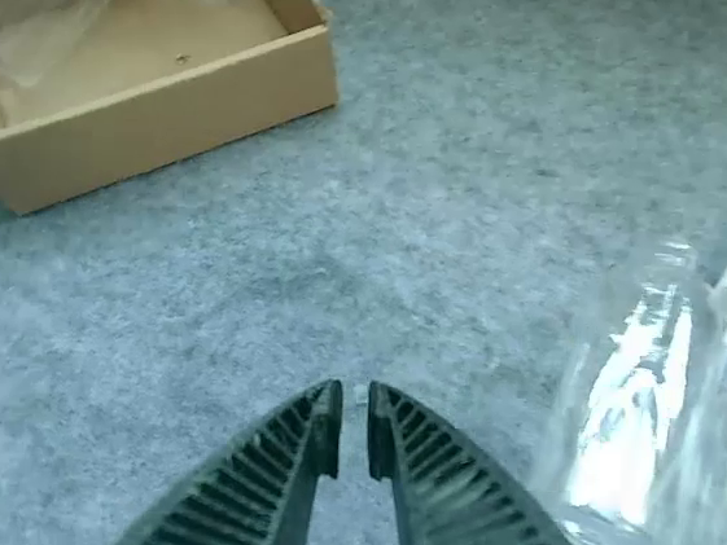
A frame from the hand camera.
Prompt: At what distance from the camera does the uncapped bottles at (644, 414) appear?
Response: roughly 0.192 meters

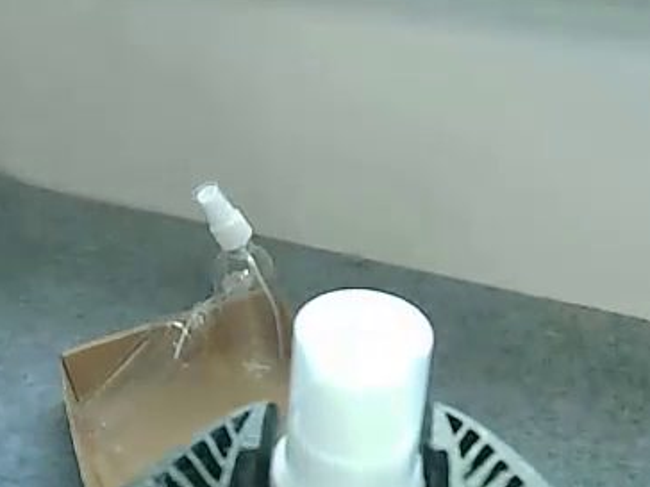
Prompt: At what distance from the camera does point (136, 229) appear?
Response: roughly 0.736 meters

